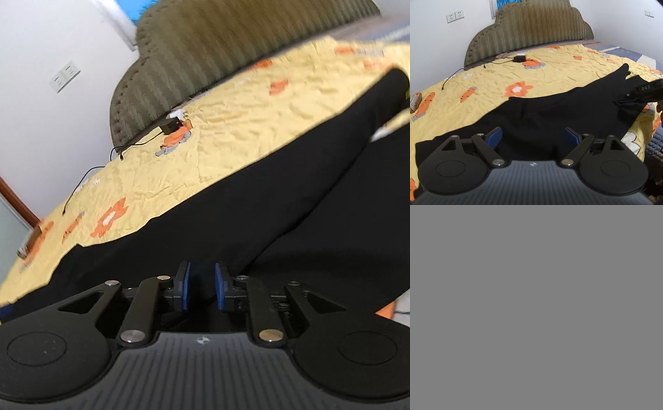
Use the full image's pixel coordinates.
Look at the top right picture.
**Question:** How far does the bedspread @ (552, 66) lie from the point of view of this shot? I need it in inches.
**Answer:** 20.3

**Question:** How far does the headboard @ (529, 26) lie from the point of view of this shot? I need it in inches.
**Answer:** 43.5

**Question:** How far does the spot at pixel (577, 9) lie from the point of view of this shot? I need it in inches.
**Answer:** 52.2

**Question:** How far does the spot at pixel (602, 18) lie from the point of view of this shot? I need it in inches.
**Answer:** 55.6

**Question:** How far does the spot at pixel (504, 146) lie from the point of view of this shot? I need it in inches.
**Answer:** 7.5

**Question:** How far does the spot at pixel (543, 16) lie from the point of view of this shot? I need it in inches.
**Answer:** 44.3

